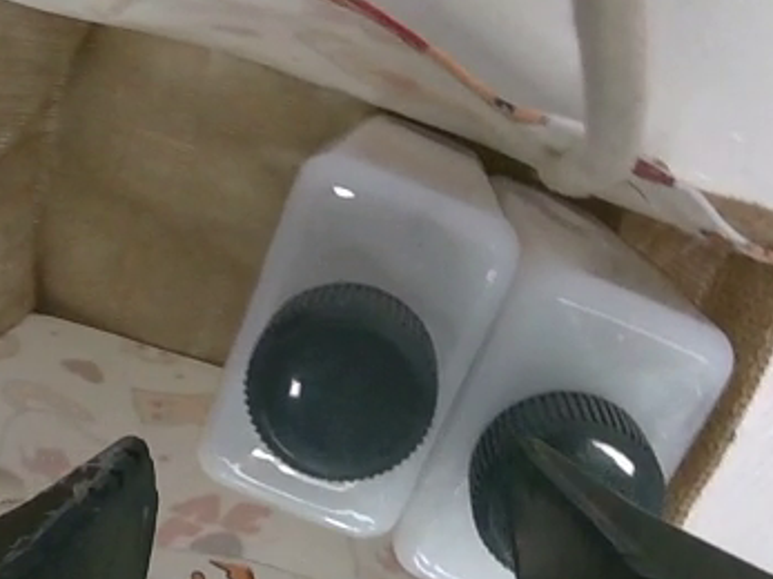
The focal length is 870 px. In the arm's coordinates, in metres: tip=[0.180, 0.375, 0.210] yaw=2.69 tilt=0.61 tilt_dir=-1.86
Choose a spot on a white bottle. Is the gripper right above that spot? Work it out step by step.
White bottle: pixel (393, 259)
Going straight down, the gripper lands at: (334, 446)
Offset right in the image: about 0.008 m
Offset up in the image: about 0.031 m
Image right, in the arm's axes = (cos(yaw), sin(yaw)) = (cos(2.69), sin(2.69)) = (-0.900, 0.436)
Image up, in the arm's axes = (-sin(yaw), cos(yaw)) = (-0.436, -0.900)
Move = offset right * image right + offset up * image up = 0.008 * (-0.900, 0.436) + 0.031 * (-0.436, -0.900) = (-0.021, -0.024) m
Goal = tip + move = (0.180, 0.375) + (-0.021, -0.024) = (0.159, 0.351) m
Distance to move = sqrt((-0.021)^2 + (-0.024)^2) = 0.032 m
Lined up (within 0.02 m)? 0.032 >= 0.02, so no
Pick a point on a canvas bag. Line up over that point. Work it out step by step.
Canvas bag: pixel (27, 159)
Going straight down, the gripper lands at: (334, 446)
Offset right in the image: about -0.127 m
Offset up in the image: about 0.041 m
Image right, in the arm's axes = (cos(yaw), sin(yaw)) = (cos(2.69), sin(2.69)) = (-0.900, 0.436)
Image up, in the arm's axes = (-sin(yaw), cos(yaw)) = (-0.436, -0.900)
Move = offset right * image right + offset up * image up = -0.127 * (-0.900, 0.436) + 0.041 * (-0.436, -0.900) = (0.096, -0.092) m
Goal = tip + move = (0.180, 0.375) + (0.096, -0.092) = (0.276, 0.283) m
Distance to move = sqrt(0.096^2 + (-0.092)^2) = 0.133 m
Lined up to begin with (within 0.02 m)? 0.133 >= 0.02, so no
